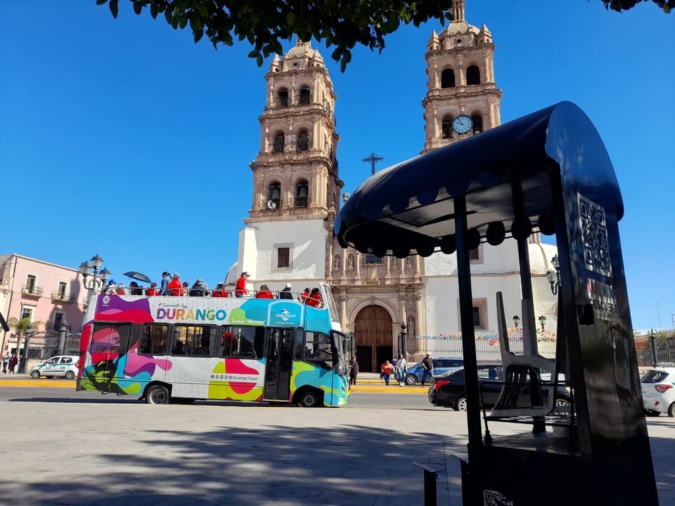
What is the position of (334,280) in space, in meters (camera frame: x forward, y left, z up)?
(31.08, 0.20, -1.87)

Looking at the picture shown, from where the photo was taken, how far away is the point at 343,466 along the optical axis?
520cm

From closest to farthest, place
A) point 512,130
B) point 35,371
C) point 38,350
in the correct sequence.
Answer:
point 512,130 < point 35,371 < point 38,350

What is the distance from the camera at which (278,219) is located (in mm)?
32344

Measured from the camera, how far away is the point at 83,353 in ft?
43.0

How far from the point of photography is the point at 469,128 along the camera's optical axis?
103 feet

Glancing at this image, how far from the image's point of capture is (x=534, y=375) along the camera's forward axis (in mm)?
3662

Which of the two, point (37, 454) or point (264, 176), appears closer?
point (37, 454)

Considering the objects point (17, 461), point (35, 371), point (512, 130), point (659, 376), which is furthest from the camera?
point (35, 371)

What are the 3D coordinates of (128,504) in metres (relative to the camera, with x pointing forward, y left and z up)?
(3.78, 1.73, -2.09)

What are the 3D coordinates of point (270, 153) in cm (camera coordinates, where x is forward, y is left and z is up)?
(3381, 497, 737)

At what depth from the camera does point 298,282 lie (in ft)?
103

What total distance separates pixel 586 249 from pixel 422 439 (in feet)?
17.3

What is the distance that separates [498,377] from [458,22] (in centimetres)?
3170

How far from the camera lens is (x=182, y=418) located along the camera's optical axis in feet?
30.3

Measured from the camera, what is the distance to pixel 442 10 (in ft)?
14.7

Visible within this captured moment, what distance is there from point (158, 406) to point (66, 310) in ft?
124

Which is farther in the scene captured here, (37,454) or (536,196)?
(37,454)

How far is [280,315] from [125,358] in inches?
180

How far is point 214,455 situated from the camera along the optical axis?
560cm

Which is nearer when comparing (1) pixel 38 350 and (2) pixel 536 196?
(2) pixel 536 196

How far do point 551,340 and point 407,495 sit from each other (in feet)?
73.9

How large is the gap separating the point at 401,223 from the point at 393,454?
3.28 metres
